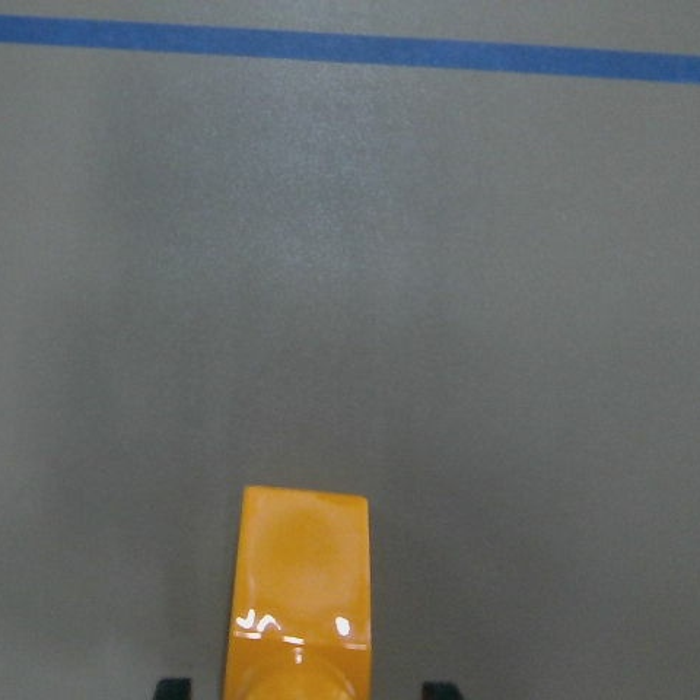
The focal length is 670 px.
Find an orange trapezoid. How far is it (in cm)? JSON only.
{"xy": [296, 576], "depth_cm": 15.7}
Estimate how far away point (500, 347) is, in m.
0.197
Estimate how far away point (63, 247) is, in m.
0.204
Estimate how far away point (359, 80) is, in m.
0.214
